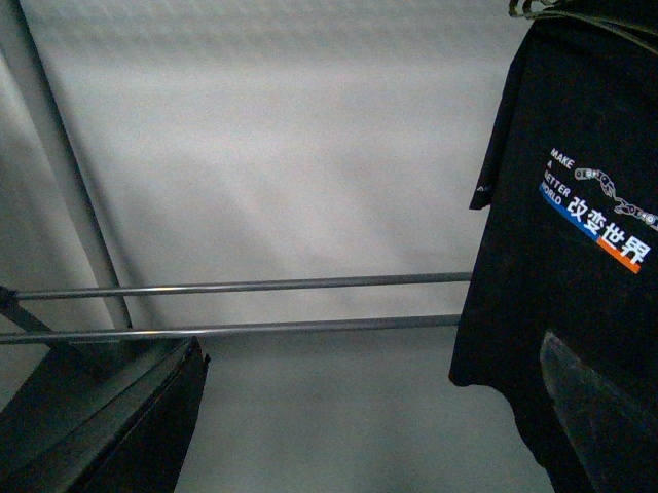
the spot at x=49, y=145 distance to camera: 1.203 m.
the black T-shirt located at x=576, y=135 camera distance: 0.569 m.
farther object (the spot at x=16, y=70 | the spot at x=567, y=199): The spot at x=16, y=70.
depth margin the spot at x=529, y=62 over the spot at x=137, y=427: 0.554 m.
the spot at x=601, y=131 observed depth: 0.522 m.
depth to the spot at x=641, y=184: 0.484 m.
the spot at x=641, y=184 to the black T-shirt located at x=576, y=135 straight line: 0.122 m.
